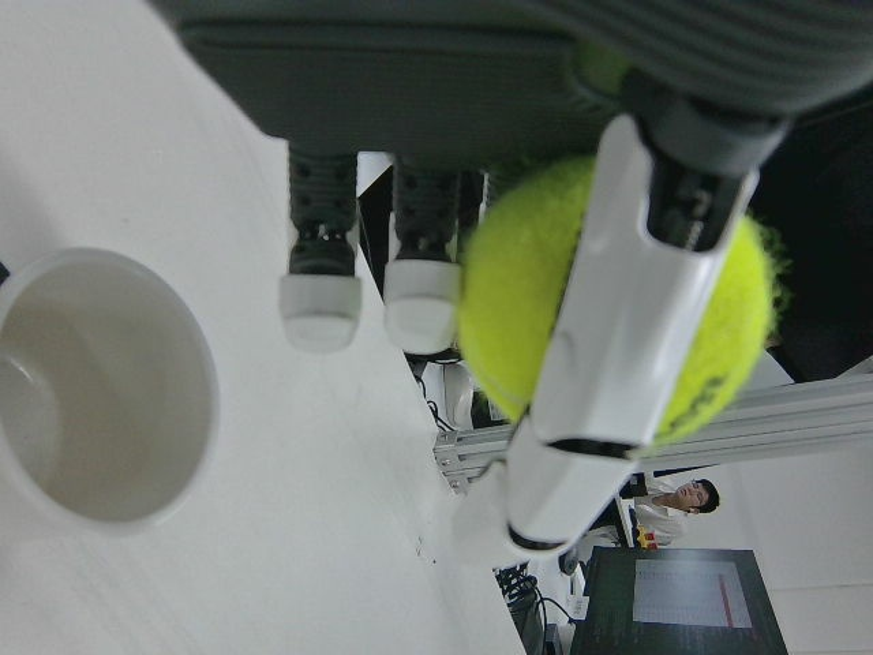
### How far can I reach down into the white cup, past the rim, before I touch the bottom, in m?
0.08

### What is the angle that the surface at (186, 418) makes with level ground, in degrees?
81

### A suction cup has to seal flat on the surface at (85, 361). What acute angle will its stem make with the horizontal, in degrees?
2

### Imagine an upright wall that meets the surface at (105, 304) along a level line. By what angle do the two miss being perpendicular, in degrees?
90

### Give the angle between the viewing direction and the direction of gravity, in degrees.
71

